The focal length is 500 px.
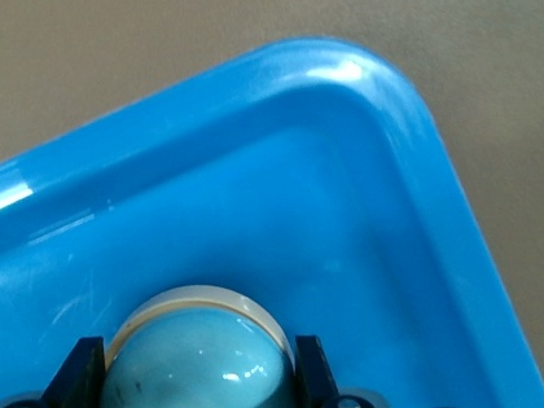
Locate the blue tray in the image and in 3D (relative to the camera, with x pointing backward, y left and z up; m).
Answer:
(307, 58), at (-0.140, -0.010, 0.041)

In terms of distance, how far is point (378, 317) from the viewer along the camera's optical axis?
17.9cm

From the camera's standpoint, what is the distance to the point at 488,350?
15.2 centimetres

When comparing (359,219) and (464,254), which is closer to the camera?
(464,254)

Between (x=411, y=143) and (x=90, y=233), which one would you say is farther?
(x=90, y=233)

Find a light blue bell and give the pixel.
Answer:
(194,381)

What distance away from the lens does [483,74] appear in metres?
0.176

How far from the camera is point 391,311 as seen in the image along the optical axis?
17.9cm

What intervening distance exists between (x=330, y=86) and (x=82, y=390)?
0.352 ft

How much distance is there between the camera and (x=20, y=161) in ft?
0.448

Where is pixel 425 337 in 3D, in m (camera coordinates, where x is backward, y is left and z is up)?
(-0.177, -0.052, -0.045)

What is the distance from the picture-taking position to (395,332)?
7.06 inches

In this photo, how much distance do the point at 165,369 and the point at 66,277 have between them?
0.062 metres

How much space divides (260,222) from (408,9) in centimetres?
8.9

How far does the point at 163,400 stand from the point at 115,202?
6.9 centimetres

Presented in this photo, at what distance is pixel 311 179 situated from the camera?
6.81 inches

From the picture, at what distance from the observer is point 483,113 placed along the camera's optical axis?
17.8cm

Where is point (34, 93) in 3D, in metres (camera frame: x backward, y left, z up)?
(-0.168, 0.084, 0.039)
